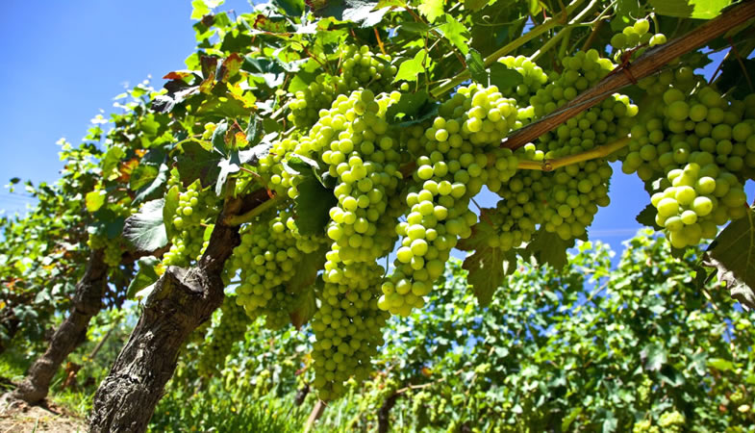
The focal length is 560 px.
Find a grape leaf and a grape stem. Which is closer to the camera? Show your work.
Grape leaf: at (485, 261), depth: about 68.4 cm
Grape stem: at (574, 157), depth: about 49.9 cm
Depths: 49.9 < 68.4
Answer: grape stem
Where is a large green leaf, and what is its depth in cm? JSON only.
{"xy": [146, 227], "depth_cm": 80.7}
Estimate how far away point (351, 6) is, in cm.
58.4
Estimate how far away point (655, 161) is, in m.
0.45
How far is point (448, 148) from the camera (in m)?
0.48
